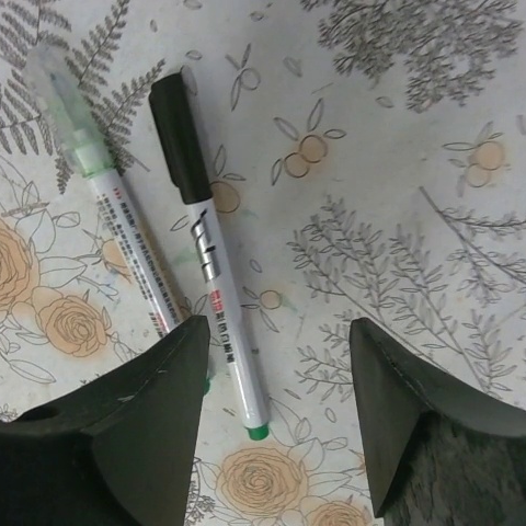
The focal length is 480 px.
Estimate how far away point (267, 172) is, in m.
0.169
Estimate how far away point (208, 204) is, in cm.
16.6
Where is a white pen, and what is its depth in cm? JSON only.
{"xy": [169, 103], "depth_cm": 15.6}
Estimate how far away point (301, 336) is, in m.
0.188
